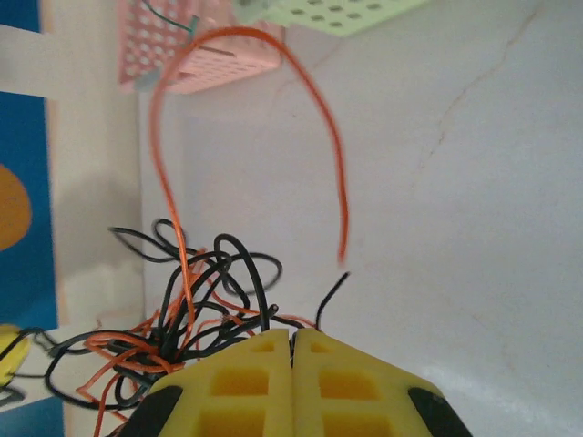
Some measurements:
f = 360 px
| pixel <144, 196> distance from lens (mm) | 615 |
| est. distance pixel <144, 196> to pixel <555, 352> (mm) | 595 |
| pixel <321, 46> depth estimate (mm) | 265 |
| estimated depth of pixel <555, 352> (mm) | 159 |
